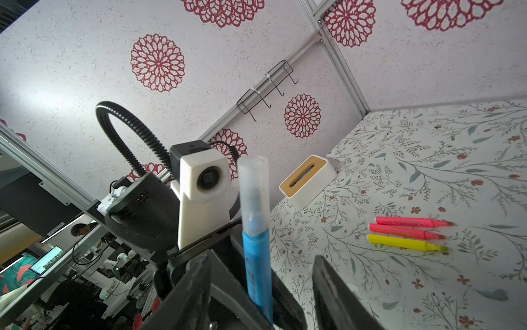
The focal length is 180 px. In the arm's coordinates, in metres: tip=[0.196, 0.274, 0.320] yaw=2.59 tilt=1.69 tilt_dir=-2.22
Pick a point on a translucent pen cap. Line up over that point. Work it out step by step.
Translucent pen cap: at (253, 167)
Going straight down, the gripper lands at: (259, 265)
Error right in the image ≈ 0.027 m, ignoring height (the point only appears left of the landing spot because of the viewpoint)
Error up in the image ≈ 0.005 m
Image right, in the arm's axes = (cos(yaw), sin(yaw)) = (cos(2.59), sin(2.59)) = (-0.852, 0.524)
Image up, in the arm's axes = (-sin(yaw), cos(yaw)) = (-0.524, -0.852)
Move = error right × image right + error up × image up = 0.027 × (-0.852, 0.524) + 0.005 × (-0.524, -0.852) = (-0.026, 0.010) m
New position = tip + move = (0.196, 0.274) + (-0.026, 0.010) = (0.170, 0.284) m
Length of the move = √((-0.026)² + 0.010²) = 0.028 m
Lined up before the move (within 0.02 m)? 0.028 ≥ 0.02, so no
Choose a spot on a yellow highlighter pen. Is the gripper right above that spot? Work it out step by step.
Yellow highlighter pen: at (414, 244)
Going straight down, the gripper lands at: (259, 265)
Error right in the image ≈ 0.113 m
Error up in the image ≈ 0.186 m
Image right, in the arm's axes = (cos(yaw), sin(yaw)) = (cos(2.59), sin(2.59)) = (-0.852, 0.524)
Image up, in the arm's axes = (-sin(yaw), cos(yaw)) = (-0.524, -0.852)
Move = error right × image right + error up × image up = 0.113 × (-0.852, 0.524) + 0.186 × (-0.524, -0.852) = (-0.194, -0.099) m
New position = tip + move = (0.196, 0.274) + (-0.194, -0.099) = (0.002, 0.175) m
Length of the move = √((-0.194)² + (-0.099)²) = 0.218 m
Lined up (within 0.02 m)? 0.218 ≥ 0.02, so no
